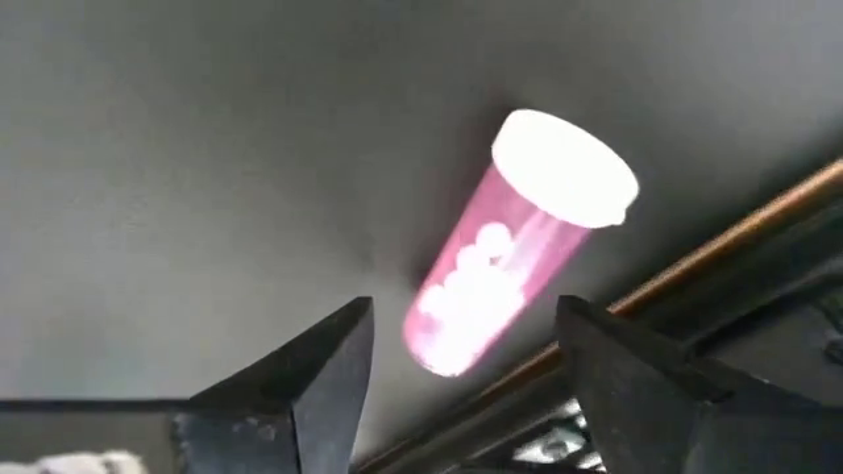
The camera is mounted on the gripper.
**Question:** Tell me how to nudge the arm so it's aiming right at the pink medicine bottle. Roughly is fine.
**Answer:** Right: 5 mm, then up: 17 mm

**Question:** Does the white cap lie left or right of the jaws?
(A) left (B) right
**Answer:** (B) right

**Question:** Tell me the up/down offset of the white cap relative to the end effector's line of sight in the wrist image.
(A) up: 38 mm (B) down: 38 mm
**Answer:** (A) up: 38 mm

